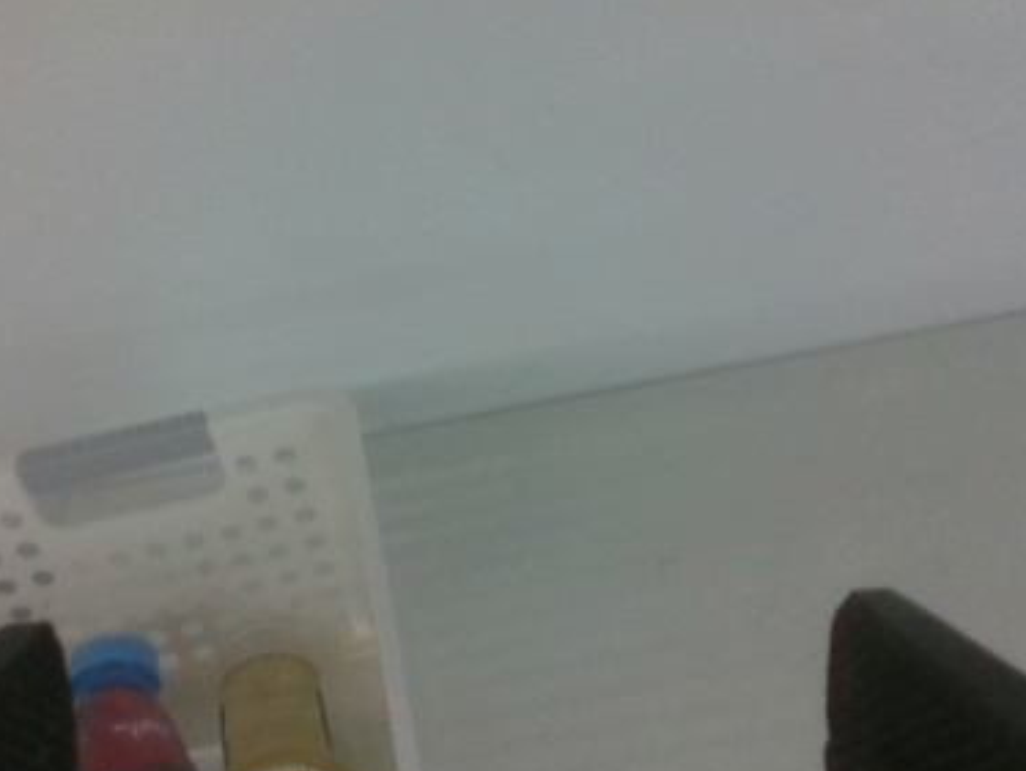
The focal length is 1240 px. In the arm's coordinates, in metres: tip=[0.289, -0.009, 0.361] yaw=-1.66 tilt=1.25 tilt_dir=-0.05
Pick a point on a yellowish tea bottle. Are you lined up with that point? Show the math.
Yellowish tea bottle: pixel (278, 764)
Going straight down, the gripper lands: below the picture
Gap right in the picture ≈ -0.098 m
Gap up in the picture ≈ 0.181 m
Picture right, in the arm's axes = (cos(yaw), sin(yaw)) = (cos(-1.66), sin(-1.66)) = (-0.089, -0.996)
Picture up, in the arm's axes = (-sin(yaw), cos(yaw)) = (0.996, -0.089)
Move = gap right * picture right + gap up * picture up = -0.098 * (-0.089, -0.996) + 0.181 * (0.996, -0.089) = (0.189, 0.081) m
Target = tip + move = (0.289, -0.009) + (0.189, 0.081) = (0.478, 0.072) m
Length of the move = sqrt(0.189^2 + 0.081^2) = 0.206 m
Lined up (within 0.02 m)? 0.206 >= 0.02, so no
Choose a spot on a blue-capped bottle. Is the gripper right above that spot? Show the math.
Blue-capped bottle: pixel (130, 750)
Going straight down, the gripper lands: below the picture
Gap right in the picture ≈ -0.136 m
Gap up in the picture ≈ 0.166 m
Picture right, in the arm's axes = (cos(yaw), sin(yaw)) = (cos(-1.66), sin(-1.66)) = (-0.089, -0.996)
Picture up, in the arm's axes = (-sin(yaw), cos(yaw)) = (0.996, -0.089)
Move = gap right * picture right + gap up * picture up = -0.136 * (-0.089, -0.996) + 0.166 * (0.996, -0.089) = (0.177, 0.121) m
Target = tip + move = (0.289, -0.009) + (0.177, 0.121) = (0.466, 0.112) m
Length of the move = sqrt(0.177^2 + 0.121^2) = 0.214 m
Lined up (within 0.02 m)? 0.214 >= 0.02, so no
